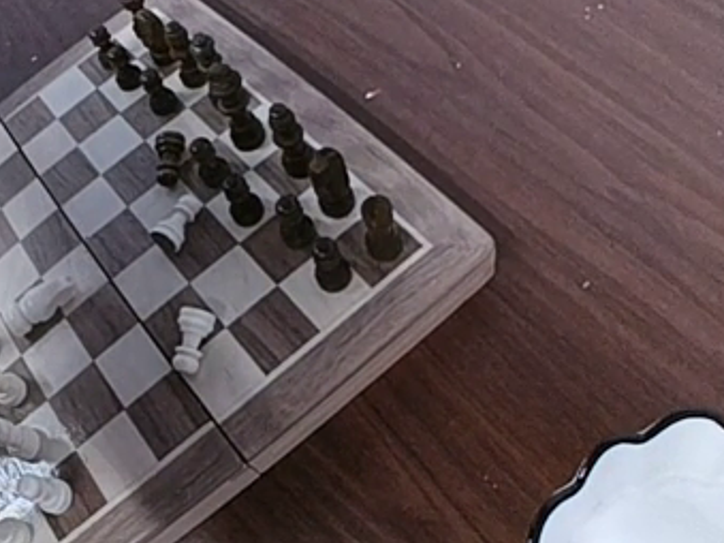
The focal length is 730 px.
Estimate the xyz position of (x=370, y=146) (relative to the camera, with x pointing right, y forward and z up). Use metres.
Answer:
(0.005, 0.351, 0.061)

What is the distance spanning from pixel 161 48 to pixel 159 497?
0.248 meters

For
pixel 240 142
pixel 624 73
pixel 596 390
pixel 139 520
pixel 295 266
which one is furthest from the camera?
pixel 624 73

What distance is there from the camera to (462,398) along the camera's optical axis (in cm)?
31.2

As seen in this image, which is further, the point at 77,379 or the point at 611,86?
the point at 611,86

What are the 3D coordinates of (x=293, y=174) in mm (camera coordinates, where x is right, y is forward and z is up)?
(-33, 346, 47)

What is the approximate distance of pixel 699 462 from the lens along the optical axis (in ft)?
0.844

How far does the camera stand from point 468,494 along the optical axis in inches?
11.48

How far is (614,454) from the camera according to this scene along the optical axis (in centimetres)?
24.9

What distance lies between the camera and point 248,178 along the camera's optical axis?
352 mm

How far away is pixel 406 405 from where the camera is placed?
31.4 centimetres

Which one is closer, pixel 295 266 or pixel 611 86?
pixel 295 266

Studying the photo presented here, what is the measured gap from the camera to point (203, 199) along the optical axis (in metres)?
0.350

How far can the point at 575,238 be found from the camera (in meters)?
0.339

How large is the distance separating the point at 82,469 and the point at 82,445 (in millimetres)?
11

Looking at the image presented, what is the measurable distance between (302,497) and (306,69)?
24.3 centimetres

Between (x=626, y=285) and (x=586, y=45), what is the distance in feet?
0.498

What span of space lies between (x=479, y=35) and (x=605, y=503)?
271 millimetres

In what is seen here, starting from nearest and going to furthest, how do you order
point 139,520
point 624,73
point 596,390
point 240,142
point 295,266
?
point 139,520
point 596,390
point 295,266
point 240,142
point 624,73

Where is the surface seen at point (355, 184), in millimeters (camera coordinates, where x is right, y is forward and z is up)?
(-3, 341, 41)

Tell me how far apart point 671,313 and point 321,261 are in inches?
6.39

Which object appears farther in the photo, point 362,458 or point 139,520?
point 362,458

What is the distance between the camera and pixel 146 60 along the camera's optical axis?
0.406 metres
